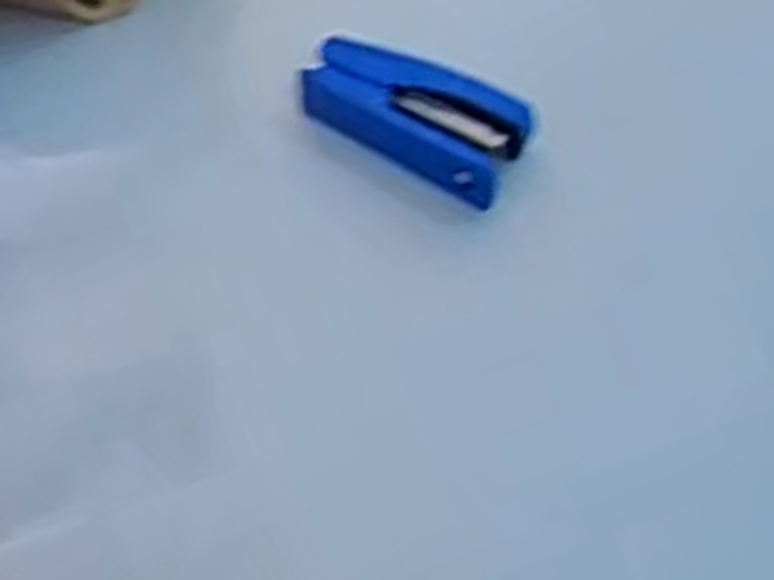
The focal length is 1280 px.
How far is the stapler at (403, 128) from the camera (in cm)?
65.9
